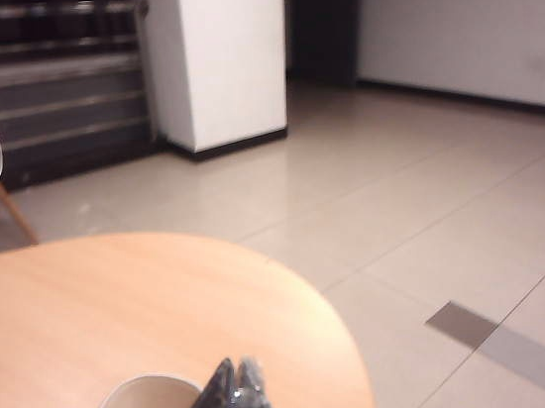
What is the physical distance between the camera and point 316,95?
514.0cm

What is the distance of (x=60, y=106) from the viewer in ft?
10.12

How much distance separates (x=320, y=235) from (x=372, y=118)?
2220 millimetres

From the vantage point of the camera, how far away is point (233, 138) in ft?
11.28

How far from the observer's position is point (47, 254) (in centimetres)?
85.7

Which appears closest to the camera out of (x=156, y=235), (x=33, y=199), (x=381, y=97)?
(x=156, y=235)

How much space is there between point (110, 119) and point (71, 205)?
0.88 m

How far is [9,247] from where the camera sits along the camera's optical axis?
7.601ft

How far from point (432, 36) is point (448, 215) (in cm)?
250.8

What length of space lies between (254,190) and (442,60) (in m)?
2.60

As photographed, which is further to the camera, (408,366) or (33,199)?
(33,199)

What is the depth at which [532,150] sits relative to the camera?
3.35 meters

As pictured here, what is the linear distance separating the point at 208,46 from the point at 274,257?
1.69m

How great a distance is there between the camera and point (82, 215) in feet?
8.60

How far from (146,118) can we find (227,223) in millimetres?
1458

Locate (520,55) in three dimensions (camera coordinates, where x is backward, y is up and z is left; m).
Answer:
(-3.799, 1.255, -2.102)

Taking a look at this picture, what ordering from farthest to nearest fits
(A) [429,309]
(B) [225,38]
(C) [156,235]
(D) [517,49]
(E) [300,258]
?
(D) [517,49], (B) [225,38], (E) [300,258], (A) [429,309], (C) [156,235]

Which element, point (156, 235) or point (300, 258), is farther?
point (300, 258)

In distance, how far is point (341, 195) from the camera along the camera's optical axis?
277.5 centimetres

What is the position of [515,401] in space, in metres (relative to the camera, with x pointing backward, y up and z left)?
(-1.408, -0.611, -0.752)

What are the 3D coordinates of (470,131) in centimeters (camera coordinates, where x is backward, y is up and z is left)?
(-378.8, 61.4, -166.3)

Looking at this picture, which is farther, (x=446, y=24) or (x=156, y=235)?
(x=446, y=24)

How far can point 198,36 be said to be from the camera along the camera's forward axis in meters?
3.02
